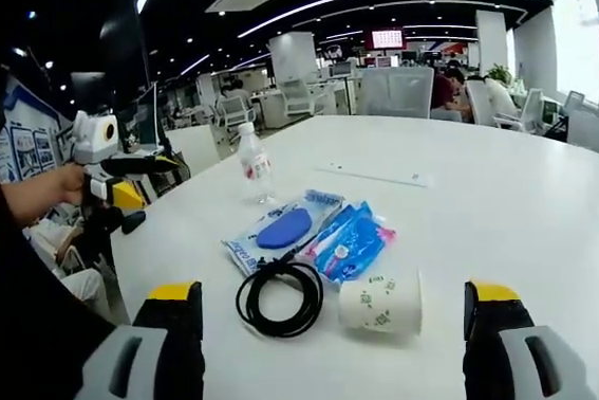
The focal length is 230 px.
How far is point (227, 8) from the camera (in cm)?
259.8
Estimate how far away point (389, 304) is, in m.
0.189
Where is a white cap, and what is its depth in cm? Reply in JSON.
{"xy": [244, 128], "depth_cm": 43.3}
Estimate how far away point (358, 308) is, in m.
0.199
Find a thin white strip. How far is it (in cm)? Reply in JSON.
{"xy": [289, 12], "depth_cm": 364.0}
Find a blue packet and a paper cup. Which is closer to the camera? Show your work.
Blue packet: pixel (359, 241), depth ≈ 31.4 cm
Paper cup: pixel (384, 303), depth ≈ 19.2 cm
Compare the depths: 19.2 < 31.4
Closer to the camera: paper cup
